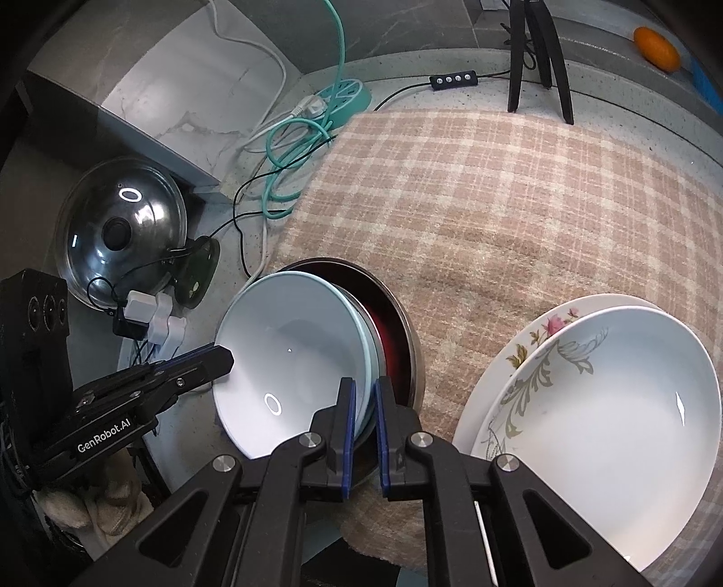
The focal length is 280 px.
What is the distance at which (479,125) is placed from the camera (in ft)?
0.723

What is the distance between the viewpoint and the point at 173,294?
455 millimetres

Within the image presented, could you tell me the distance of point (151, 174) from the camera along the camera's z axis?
39.5cm

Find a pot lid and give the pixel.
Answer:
[122,230]

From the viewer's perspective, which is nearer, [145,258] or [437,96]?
[437,96]

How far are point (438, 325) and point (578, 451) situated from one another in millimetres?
140

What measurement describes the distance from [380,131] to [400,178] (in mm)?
89

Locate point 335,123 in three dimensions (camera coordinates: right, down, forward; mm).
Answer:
(-41, -292, 356)

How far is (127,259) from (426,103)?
1.916 feet

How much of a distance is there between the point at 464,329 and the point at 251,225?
13.79 inches

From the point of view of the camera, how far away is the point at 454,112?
0.776 ft

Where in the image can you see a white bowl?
[610,416]

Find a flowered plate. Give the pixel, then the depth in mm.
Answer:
[533,334], 145 mm

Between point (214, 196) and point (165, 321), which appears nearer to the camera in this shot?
point (165, 321)

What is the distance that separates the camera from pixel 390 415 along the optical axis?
0.308 ft

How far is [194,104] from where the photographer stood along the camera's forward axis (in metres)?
0.291

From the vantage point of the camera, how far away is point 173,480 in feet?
1.200

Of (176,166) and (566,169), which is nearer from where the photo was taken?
(566,169)

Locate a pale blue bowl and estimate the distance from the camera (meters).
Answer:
[294, 361], 0.173 meters

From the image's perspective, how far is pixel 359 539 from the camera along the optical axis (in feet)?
0.599

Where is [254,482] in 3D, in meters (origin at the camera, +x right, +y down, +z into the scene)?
(-0.031, 0.048, 0.064)
